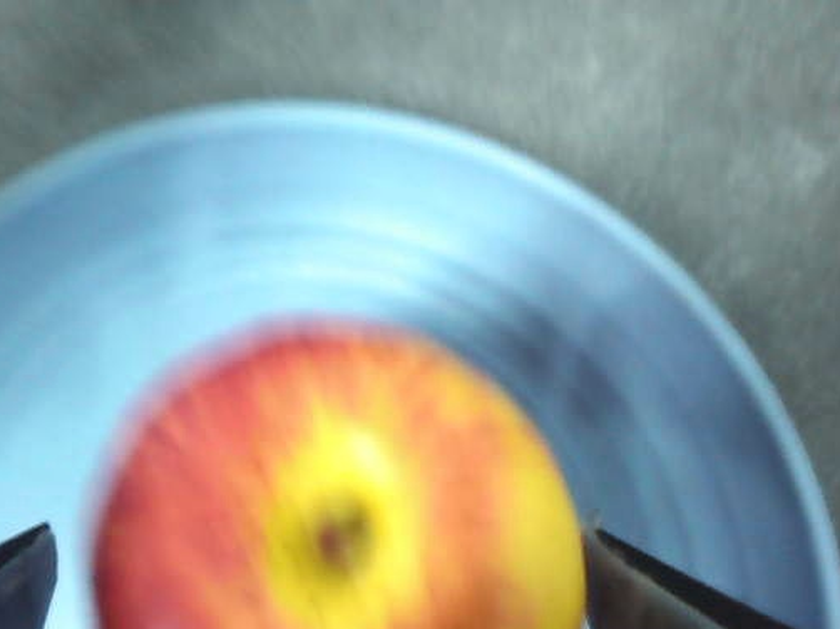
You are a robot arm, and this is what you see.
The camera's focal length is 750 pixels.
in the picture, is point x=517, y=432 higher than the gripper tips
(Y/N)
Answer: Y
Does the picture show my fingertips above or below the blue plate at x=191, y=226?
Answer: below
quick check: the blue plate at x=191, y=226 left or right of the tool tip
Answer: left
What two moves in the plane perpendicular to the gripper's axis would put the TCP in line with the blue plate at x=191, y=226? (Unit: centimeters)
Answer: left: 2.9 centimeters, up: 4.8 centimeters
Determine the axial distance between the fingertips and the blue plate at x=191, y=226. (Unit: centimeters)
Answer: 5.1 centimeters
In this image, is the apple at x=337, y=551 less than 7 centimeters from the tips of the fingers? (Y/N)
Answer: Y
